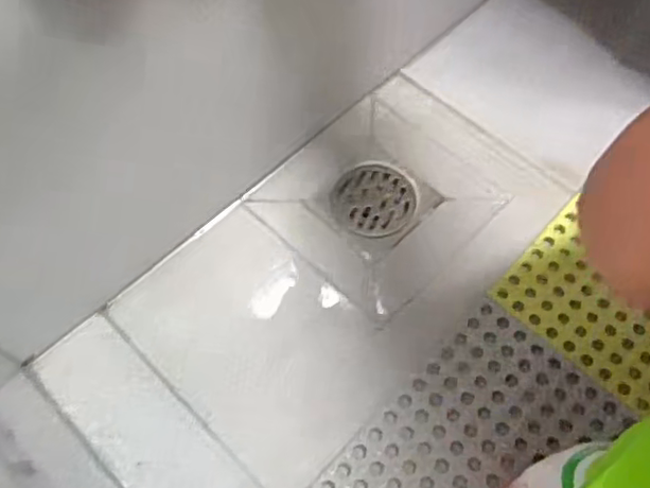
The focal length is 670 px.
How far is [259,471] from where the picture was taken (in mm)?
552

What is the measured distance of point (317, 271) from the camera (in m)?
0.639

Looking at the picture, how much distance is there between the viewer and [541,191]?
0.661 meters

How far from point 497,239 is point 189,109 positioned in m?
0.330

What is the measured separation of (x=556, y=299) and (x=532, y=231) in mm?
81

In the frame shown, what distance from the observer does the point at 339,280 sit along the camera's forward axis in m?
0.633

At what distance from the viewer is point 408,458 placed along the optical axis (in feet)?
1.783

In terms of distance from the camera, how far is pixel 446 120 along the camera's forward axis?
71.2 centimetres

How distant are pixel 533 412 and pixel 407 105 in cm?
34.7

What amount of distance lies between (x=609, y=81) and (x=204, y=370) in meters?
0.533

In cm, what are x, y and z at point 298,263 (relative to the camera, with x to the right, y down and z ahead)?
(-2.4, 1.8, 64.4)

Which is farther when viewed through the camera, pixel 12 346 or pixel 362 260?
pixel 362 260

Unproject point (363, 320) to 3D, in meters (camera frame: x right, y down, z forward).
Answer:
(0.035, 0.069, 0.609)

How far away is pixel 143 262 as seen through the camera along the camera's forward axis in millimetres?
642

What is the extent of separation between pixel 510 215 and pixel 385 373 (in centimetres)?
20.6

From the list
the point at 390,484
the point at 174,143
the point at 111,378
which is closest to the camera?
the point at 390,484

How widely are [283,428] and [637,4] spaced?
697 mm

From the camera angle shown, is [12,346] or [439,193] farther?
[439,193]

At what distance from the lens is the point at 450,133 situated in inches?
27.72

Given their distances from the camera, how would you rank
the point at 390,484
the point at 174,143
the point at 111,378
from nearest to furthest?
the point at 390,484 < the point at 111,378 < the point at 174,143

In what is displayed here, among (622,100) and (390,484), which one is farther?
(622,100)

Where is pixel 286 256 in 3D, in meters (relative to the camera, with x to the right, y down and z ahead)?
(-0.035, 0.011, 0.647)

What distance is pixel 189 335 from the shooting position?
24.10 inches
